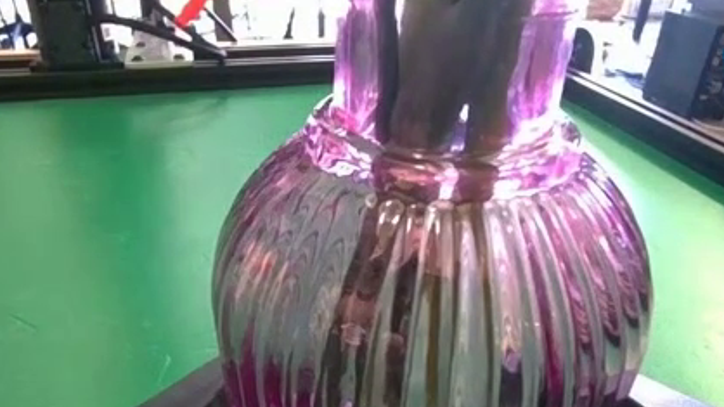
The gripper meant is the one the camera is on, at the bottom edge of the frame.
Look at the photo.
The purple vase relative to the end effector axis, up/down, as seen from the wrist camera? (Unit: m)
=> 0.035m up
